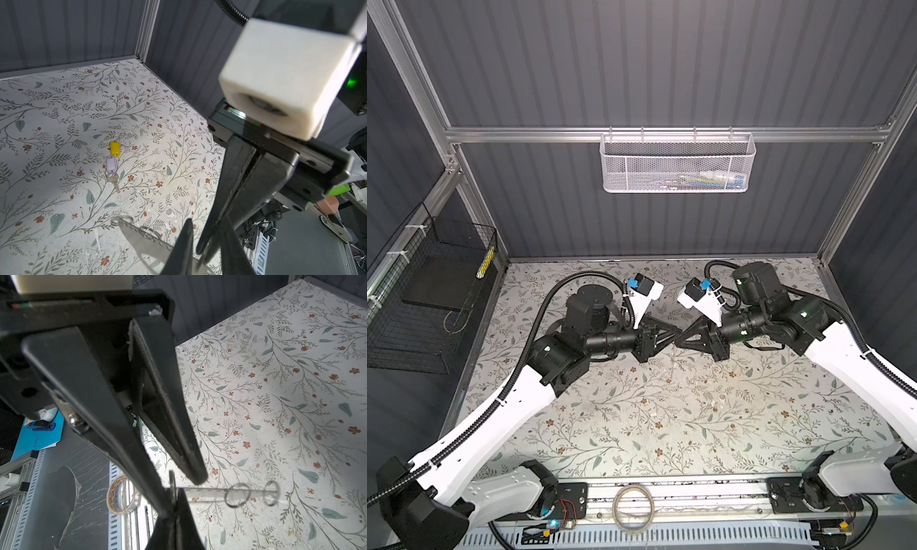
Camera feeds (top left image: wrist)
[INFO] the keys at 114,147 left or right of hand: left
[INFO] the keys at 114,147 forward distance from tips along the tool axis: 303 mm
